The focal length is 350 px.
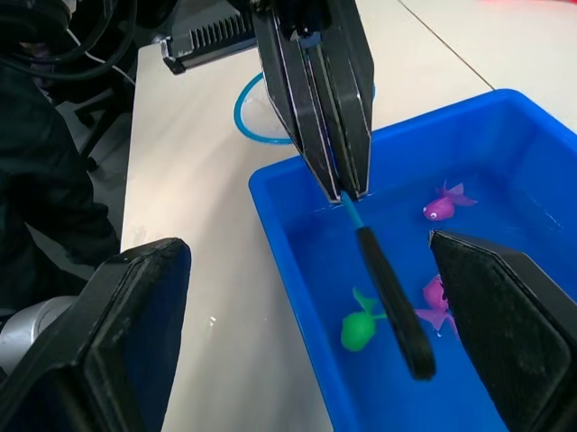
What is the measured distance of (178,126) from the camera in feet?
1.414

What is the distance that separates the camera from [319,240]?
0.885 feet

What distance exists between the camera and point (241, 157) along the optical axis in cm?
37.1

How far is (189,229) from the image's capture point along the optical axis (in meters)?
0.325

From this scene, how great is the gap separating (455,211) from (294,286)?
0.149 m

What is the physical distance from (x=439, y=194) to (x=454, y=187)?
0.014 meters

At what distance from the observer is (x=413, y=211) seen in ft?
0.895

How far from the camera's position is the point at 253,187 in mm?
238

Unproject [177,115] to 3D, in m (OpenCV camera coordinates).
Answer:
(-0.142, -0.124, 0.445)

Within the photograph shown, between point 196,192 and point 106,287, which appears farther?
point 196,192

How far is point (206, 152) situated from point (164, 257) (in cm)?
32.7

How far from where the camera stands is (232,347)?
246mm

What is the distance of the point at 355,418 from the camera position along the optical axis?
152 mm

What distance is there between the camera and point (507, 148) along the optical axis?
261 millimetres

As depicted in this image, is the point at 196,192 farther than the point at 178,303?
Yes

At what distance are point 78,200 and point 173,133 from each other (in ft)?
1.913

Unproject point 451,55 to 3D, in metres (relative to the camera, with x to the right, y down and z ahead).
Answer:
(0.196, -0.192, 0.423)

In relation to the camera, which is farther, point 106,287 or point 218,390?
point 218,390

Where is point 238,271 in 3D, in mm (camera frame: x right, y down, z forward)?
(-40, 46, 281)

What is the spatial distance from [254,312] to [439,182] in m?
0.177

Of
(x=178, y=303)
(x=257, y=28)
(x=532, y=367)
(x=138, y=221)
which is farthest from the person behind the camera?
(x=138, y=221)

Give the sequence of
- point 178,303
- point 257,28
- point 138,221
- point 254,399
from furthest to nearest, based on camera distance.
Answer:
point 138,221 > point 254,399 > point 257,28 > point 178,303

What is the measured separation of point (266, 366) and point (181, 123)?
12.37 inches
